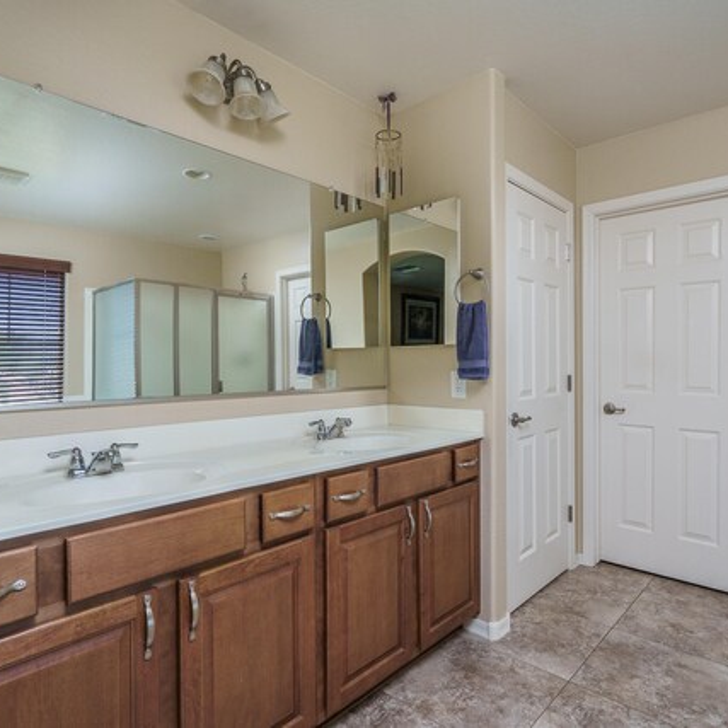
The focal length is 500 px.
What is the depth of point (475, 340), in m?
2.117
